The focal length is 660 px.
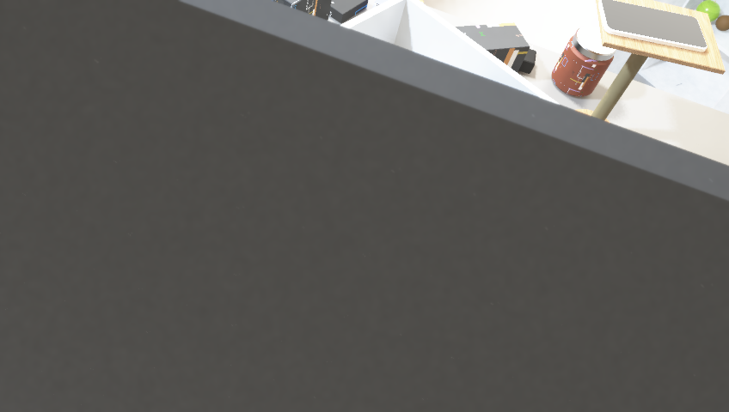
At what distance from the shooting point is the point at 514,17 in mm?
2753

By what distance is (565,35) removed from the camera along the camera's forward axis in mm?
2744

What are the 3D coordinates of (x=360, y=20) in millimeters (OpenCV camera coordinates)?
(-6, -282, 1002)

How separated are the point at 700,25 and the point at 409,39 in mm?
438

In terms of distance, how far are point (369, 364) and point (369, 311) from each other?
7.2 cm

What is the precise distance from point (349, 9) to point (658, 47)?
519 millimetres

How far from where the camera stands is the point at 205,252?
0.417 meters

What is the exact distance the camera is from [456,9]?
8.906 ft

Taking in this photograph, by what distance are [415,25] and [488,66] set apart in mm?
147

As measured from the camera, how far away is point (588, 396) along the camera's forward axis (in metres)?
0.403

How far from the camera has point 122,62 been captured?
306 mm

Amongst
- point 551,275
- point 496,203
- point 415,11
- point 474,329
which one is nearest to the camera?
point 496,203

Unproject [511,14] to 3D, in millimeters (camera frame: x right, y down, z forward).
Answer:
(616, -803, 2764)

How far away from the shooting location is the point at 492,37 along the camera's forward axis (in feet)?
3.643

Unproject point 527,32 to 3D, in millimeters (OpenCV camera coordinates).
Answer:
(668, -714, 2710)

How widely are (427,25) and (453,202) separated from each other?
0.802 m

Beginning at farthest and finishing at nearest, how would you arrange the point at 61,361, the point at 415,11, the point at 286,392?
the point at 415,11 > the point at 61,361 > the point at 286,392

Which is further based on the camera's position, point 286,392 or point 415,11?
point 415,11

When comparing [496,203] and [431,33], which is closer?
[496,203]

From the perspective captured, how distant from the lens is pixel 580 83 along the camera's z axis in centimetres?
114.4

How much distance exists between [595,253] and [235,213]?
0.192 m

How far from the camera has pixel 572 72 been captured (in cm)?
113.5
